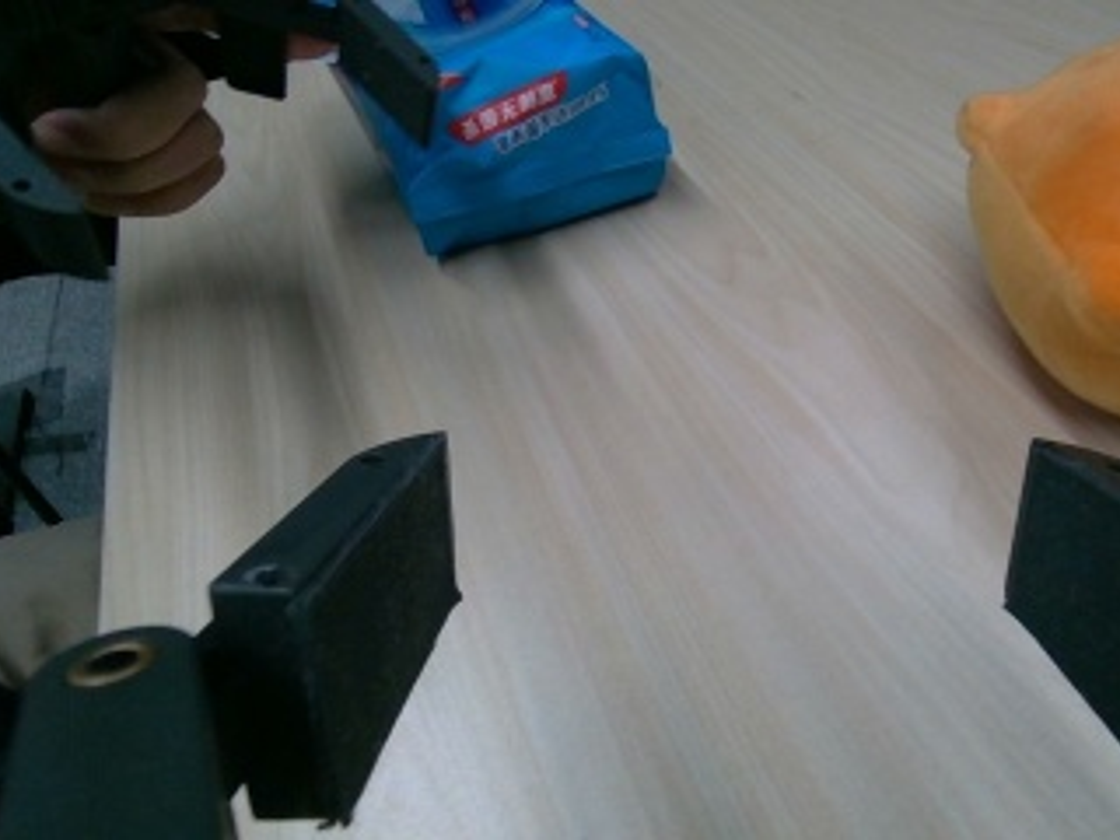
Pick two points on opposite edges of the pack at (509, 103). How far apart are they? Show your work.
Physical span ≈ 10.8 cm
Edge pixels: (377, 143), (646, 64)
Span in pixels = √((646 - 377)² + (143 - 64)²) = 280 px
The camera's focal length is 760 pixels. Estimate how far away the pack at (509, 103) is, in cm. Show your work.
Depth = focal length · physical span / span in pixels = 760 · 10.8 / 280 = 29.3 cm
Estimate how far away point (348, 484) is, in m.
0.081
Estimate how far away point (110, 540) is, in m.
0.241
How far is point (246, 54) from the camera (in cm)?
22.0
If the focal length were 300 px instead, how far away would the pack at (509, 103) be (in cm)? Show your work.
Depth = focal length · physical span / span in pixels = 300 · 10.8 / 280 = 11.6 cm
